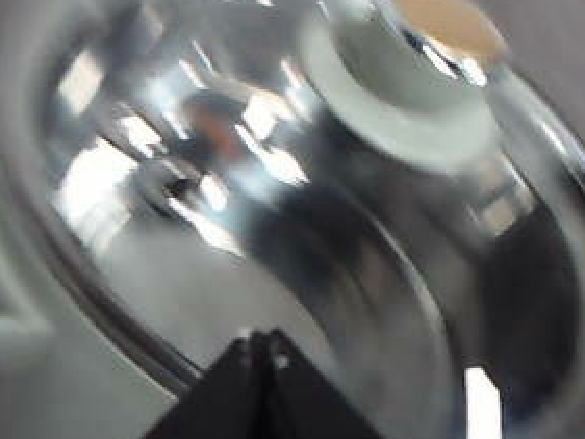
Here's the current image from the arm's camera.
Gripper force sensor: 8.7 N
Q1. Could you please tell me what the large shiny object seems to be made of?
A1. Polished metal

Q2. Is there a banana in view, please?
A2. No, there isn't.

Q3. From this vantage point, how far off is the spot seen at (288,213)?
A3. 0.433 m

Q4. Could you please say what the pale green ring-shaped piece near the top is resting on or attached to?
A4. The shiny, reflective object

Q5. Please compute the straight-line distance between pixel (59,211) and the spot seen at (288,213).
A5. 0.205 m

Q6. what is distance between pixel (550,317) and pixel (533,269)
A6. 0.026 m

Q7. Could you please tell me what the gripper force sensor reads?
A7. The gripper force sensor reads 8.7 N.

